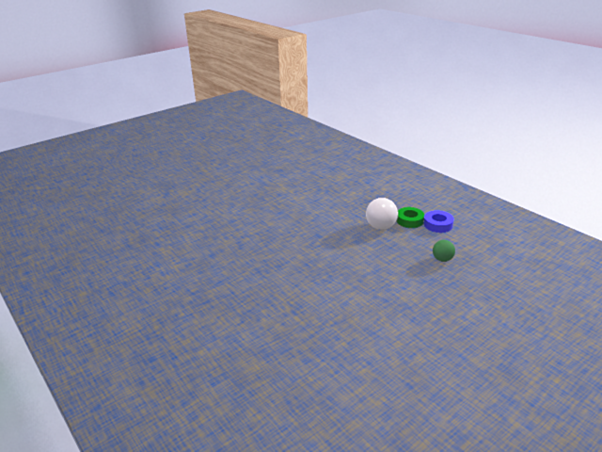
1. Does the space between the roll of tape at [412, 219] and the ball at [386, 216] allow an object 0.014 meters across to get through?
No
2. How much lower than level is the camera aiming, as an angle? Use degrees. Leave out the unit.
32
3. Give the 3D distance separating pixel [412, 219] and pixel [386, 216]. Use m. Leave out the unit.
0.072
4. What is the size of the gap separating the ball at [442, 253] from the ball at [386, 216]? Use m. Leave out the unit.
0.107
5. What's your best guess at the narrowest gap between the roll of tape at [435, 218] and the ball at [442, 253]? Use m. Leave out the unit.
0.076
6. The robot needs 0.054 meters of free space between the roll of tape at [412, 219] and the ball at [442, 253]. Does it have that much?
Yes
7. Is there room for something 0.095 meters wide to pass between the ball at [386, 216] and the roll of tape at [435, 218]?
No
